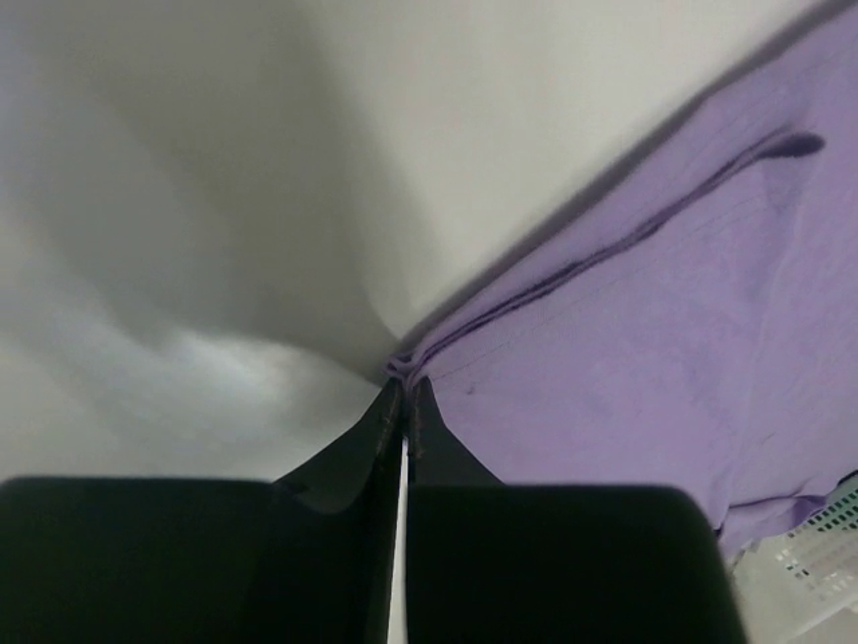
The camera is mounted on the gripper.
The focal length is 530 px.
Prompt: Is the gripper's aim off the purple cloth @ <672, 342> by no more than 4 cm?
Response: No.

